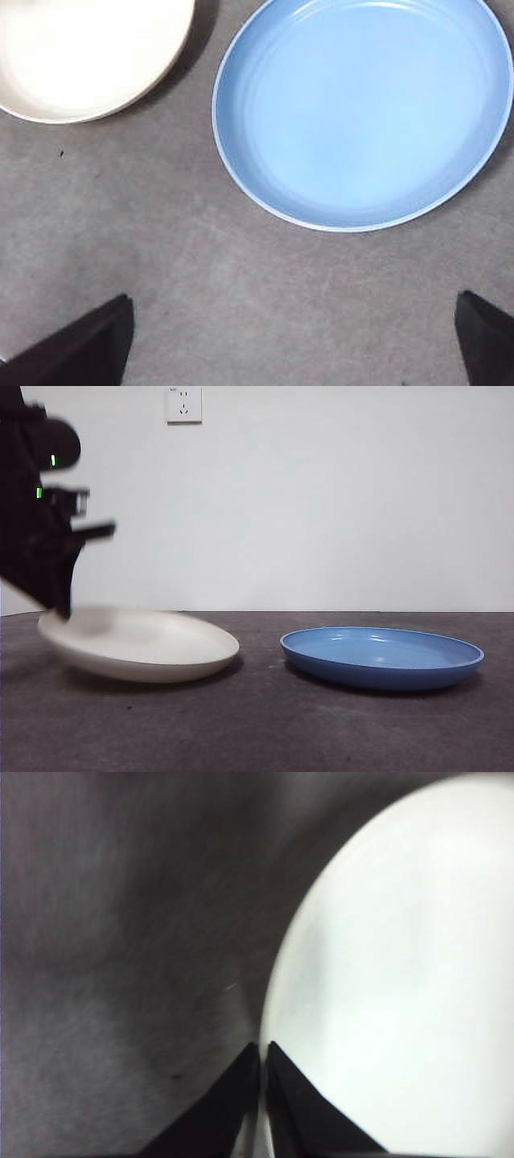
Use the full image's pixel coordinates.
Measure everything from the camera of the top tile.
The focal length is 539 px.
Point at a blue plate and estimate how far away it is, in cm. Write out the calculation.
Location: (363, 91)
Endpoints: (213, 133), (512, 59)
Size in pixels = sqrt((512 - 213)^2 + (133 - 59)^2) = 308 px
Physical size: about 20.0 cm
Depth = focal length * physical size / size in pixels = 539 * 20.0 / 308 = 35.0 cm
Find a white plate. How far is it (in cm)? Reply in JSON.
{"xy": [81, 8], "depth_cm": 48.0}
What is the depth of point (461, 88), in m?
0.358
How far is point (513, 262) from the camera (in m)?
0.317
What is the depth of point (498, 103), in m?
0.335
